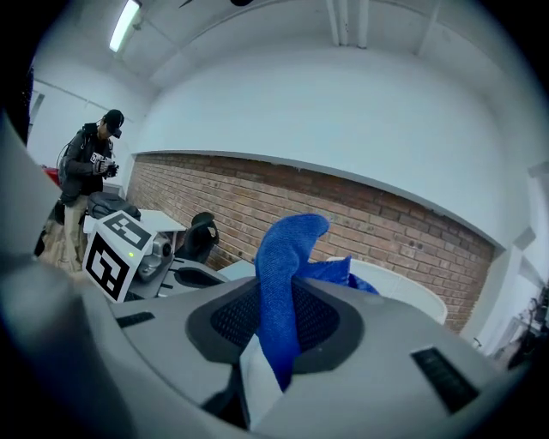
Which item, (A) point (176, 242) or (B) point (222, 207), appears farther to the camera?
(A) point (176, 242)

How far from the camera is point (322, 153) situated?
605 mm

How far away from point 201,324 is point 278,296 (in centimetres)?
6.3

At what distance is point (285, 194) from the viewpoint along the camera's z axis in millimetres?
800

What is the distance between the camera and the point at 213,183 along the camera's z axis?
3.260ft

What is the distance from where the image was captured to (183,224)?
1.097 meters

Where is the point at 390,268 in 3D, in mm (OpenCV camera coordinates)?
(664, 312, 582)

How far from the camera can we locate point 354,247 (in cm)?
65.9

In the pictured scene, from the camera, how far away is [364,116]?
0.535 meters

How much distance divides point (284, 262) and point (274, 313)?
4.3 cm

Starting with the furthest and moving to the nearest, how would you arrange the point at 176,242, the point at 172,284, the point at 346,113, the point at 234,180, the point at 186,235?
1. the point at 176,242
2. the point at 234,180
3. the point at 346,113
4. the point at 186,235
5. the point at 172,284

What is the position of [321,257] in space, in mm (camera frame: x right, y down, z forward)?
(257, 245, 713)

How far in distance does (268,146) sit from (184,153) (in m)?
1.099

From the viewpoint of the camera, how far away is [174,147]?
104.1 centimetres

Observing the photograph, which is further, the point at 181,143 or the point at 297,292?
the point at 181,143

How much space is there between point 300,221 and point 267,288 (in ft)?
0.208

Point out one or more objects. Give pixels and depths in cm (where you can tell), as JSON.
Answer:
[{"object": "cloth", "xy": [287, 275], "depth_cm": 9.8}, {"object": "person", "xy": [95, 172]}]

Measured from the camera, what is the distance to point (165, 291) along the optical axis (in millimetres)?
104
